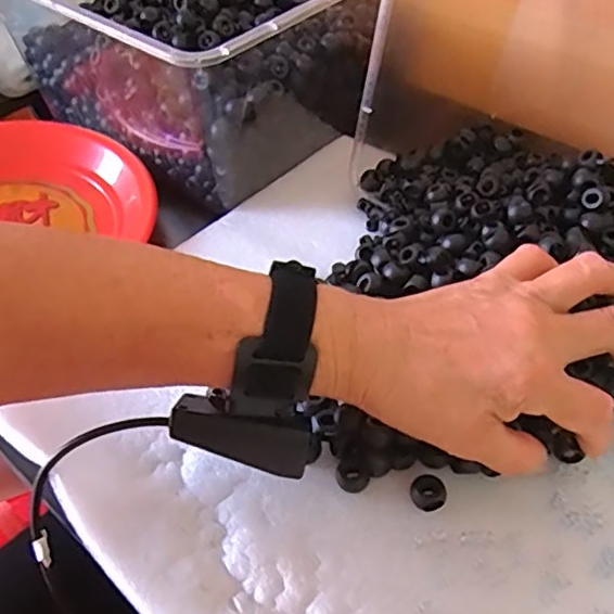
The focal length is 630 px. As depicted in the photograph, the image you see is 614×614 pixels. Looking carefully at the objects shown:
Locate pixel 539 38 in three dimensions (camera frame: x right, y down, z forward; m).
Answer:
(0.187, -0.216, 0.505)

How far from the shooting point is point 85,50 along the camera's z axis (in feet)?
1.666

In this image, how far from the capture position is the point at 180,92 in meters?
0.466

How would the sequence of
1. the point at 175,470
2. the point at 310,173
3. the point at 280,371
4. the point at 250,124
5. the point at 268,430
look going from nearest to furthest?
the point at 280,371 → the point at 268,430 → the point at 175,470 → the point at 250,124 → the point at 310,173

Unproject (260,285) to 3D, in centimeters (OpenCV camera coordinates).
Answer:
(-2.1, -1.0, 28.6)

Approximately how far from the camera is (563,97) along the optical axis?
0.510 metres

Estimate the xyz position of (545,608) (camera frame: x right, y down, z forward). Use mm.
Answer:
(109, 138, 288)

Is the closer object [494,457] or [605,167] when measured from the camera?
[494,457]

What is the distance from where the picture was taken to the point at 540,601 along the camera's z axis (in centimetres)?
29.0

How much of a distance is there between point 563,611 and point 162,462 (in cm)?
21.5

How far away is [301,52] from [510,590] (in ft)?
1.300

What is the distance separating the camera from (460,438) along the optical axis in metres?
0.282

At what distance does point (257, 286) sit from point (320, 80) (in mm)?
283

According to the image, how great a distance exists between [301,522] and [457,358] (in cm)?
12.1

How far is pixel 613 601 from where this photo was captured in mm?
288

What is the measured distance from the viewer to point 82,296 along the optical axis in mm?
259

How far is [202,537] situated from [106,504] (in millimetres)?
52

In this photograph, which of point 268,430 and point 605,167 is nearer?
point 268,430

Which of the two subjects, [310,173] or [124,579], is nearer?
[124,579]

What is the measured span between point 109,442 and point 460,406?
0.197 meters

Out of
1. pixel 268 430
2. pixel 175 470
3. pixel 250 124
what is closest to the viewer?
pixel 268 430

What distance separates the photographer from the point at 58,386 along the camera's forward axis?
282 mm

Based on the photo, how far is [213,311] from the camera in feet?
0.886
